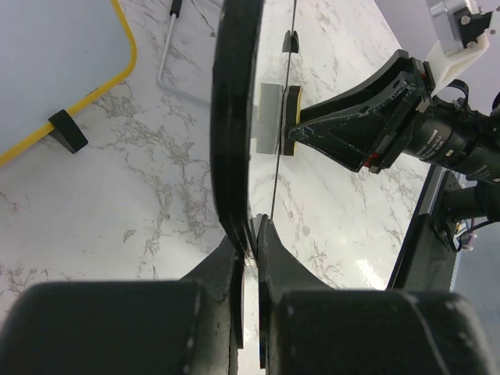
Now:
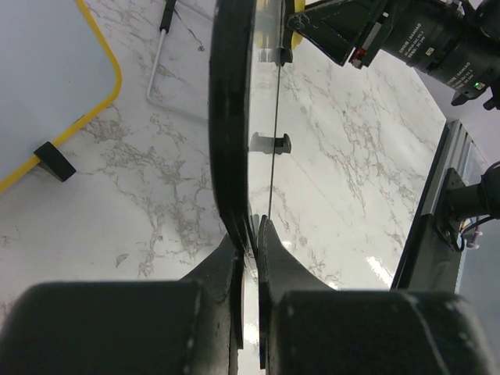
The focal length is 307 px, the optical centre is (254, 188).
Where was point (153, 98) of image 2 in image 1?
[164, 78]
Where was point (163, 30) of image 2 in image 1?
[174, 15]
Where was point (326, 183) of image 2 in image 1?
[330, 176]
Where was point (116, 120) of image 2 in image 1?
[127, 97]
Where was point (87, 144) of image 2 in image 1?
[99, 119]
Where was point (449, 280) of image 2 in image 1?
[444, 279]
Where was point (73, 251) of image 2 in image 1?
[81, 223]
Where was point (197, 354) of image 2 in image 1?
on the gripper
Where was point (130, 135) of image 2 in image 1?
[141, 113]
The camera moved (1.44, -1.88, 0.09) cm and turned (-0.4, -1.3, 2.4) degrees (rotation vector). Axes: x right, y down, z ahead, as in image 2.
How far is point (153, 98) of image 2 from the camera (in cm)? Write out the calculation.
Same point in image 1: (164, 78)
Lens distortion: small
With the camera's turn undone = (164, 78) rotated by (0.4, 1.3, -2.4) degrees = (167, 80)
Parallax in y = 80 - 98 = -18 px
Pixels from centre = 80 - 188 = -108 px
Depth = (focal length * move down - pixels from centre * move ahead) / parallax = (307 * (-1.88) - (-108) * 0.09) / (-18) = (-577.16 - (-9.72)) / (-18) = -567.44 / (-18) = 31.5 cm
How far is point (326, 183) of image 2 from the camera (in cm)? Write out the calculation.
Same point in image 1: (330, 176)
Lens distortion: small
With the camera's turn undone = (330, 176) rotated by (0.4, 1.3, -2.4) degrees = (337, 170)
Parallax in y = 170 - 183 = -13 px
Pixels from centre = 170 - 188 = -18 px
Depth = (focal length * move down - pixels from centre * move ahead) / parallax = (307 * (-1.88) - (-18) * 0.09) / (-13) = (-577.16 - (-1.62)) / (-13) = -575.54 / (-13) = 44.3 cm
